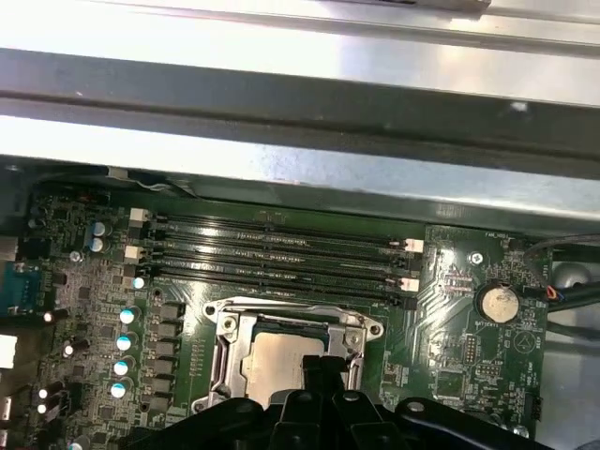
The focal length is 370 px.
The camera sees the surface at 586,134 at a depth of 0.063 m.
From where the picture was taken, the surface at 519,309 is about 0.213 m away.
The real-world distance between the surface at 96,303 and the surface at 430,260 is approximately 0.199 m.
